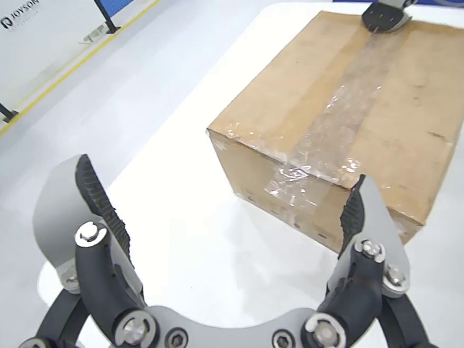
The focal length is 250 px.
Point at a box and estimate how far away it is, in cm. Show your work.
Position in the image: (348, 101)
Edges: (244, 90), (451, 156)
Apparent span = sqrt((451 - 244)**2 + (156 - 90)**2) = 217 px
Actual span ~ 23.1 cm
Distance = focal length * actual span / apparent span = 250 * 23.1 / 217 = 26.6 cm
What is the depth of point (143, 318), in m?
0.06
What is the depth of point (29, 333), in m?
1.06
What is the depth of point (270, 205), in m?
0.37
